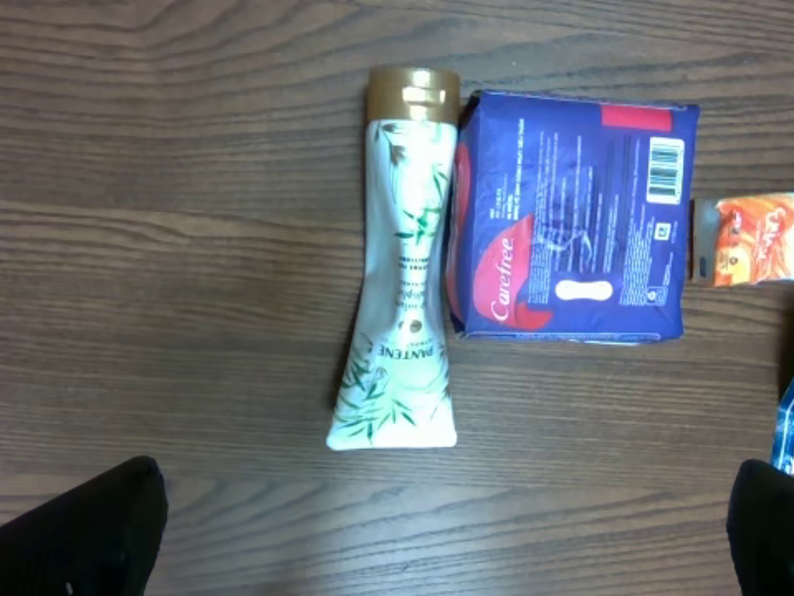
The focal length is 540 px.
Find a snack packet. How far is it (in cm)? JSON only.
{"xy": [760, 237], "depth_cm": 30.7}
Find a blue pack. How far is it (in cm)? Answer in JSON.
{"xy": [568, 230], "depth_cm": 26.8}
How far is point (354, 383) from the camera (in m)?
0.30
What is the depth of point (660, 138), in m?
0.27
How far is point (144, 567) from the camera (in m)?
0.09
